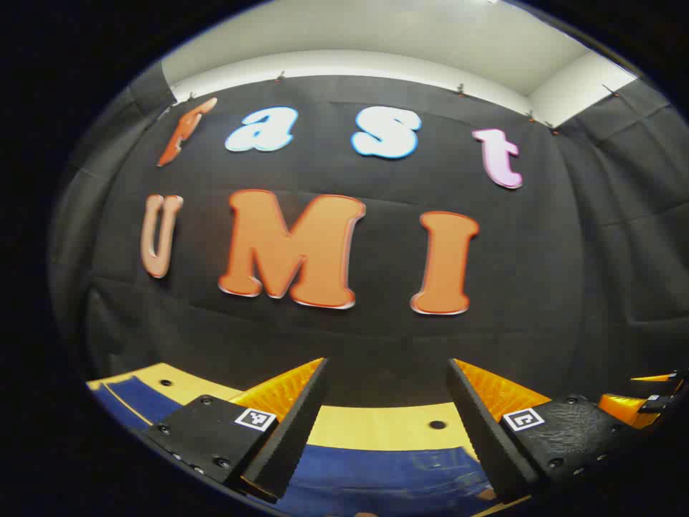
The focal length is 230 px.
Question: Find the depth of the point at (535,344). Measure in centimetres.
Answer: 51.7 centimetres.

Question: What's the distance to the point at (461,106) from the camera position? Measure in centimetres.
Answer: Close to 60.2 centimetres.

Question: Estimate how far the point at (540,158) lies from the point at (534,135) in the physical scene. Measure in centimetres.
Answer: Close to 14.9 centimetres.

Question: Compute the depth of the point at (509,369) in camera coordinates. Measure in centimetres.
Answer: 52.3 centimetres.

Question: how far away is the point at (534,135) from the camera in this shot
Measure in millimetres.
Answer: I'd estimate 581 millimetres.

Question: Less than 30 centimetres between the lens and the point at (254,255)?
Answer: no

